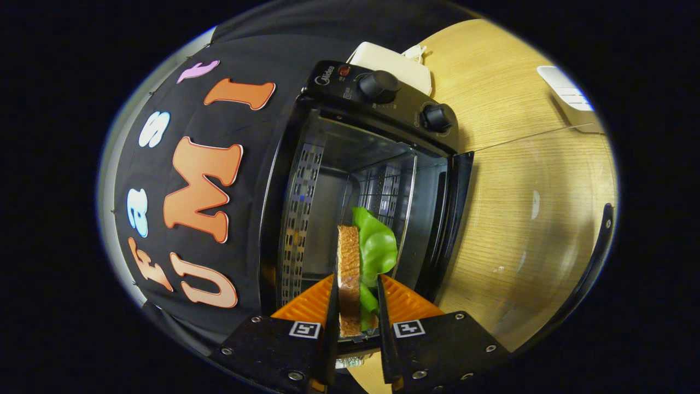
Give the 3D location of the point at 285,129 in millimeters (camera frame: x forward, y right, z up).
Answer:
(114, -51, 63)

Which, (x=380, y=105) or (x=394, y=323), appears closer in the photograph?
(x=394, y=323)

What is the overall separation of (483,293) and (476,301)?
0.014 m

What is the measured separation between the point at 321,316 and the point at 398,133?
0.540 ft

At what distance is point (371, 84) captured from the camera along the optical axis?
4.19 inches

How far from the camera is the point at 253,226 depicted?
0.506 meters

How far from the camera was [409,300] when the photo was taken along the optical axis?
91mm

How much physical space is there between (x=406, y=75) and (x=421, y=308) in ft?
1.072

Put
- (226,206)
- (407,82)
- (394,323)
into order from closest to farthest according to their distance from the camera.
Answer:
(394,323) < (407,82) < (226,206)

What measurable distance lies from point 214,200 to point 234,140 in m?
0.237

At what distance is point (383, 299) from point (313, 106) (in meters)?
0.164

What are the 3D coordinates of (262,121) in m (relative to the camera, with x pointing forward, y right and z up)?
(0.489, -0.314, 0.324)

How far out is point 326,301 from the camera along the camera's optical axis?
9.5cm

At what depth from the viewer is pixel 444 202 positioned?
6.55 inches

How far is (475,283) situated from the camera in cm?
13.8

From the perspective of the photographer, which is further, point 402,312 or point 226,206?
point 226,206

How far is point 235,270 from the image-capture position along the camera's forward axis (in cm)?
48.9

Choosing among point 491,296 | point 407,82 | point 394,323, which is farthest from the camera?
point 407,82

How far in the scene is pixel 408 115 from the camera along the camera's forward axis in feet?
0.437

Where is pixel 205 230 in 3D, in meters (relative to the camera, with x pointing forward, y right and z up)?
(0.443, -0.508, -0.103)

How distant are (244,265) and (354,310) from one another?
0.569m

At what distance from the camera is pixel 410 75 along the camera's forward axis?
0.203m

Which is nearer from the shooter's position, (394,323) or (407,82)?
(394,323)
